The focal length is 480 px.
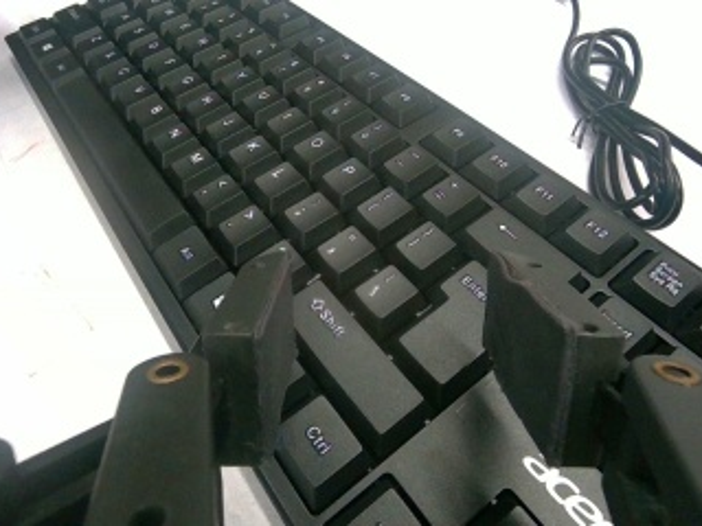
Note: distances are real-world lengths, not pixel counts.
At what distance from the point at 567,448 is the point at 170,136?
6.59 inches

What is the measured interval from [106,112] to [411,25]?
15.9 centimetres

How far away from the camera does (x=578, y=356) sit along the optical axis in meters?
0.069

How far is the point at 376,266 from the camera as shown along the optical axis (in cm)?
14.1

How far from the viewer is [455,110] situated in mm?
178

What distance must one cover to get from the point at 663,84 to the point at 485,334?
17.4 centimetres

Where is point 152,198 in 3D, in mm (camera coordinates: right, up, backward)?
(-69, 23, -165)

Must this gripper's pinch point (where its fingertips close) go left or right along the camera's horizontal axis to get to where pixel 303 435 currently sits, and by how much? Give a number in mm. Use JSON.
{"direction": "left", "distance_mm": 19}

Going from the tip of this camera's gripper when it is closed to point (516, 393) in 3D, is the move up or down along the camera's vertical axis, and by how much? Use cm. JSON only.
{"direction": "down", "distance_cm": 1.7}

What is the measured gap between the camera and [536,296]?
0.079 metres

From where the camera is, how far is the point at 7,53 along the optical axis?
26.5cm

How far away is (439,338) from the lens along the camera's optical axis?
0.406 ft

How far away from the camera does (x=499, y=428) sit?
0.113 metres

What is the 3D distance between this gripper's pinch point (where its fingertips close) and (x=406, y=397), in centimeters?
2.7

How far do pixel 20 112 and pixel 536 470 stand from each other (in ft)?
0.877

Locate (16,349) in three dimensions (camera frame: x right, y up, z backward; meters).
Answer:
(-0.109, -0.028, -0.154)

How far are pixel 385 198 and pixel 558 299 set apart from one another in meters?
0.083

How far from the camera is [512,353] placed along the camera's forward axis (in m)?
0.087

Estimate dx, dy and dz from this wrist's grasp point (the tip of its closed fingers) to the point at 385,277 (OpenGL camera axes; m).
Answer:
(0.001, 0.002, -0.023)

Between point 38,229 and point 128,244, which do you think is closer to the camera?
point 128,244

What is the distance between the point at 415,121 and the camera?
178 mm

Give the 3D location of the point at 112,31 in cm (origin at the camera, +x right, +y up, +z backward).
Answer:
(-11.9, 11.6, -23.6)

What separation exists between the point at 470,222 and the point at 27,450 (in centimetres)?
14.5

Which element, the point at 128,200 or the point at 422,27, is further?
the point at 422,27

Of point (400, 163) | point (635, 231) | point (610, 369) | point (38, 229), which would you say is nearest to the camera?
point (610, 369)

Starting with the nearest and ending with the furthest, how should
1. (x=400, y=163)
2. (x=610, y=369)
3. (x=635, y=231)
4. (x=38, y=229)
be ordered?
(x=610, y=369), (x=635, y=231), (x=400, y=163), (x=38, y=229)

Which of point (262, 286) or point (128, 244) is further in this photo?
point (128, 244)
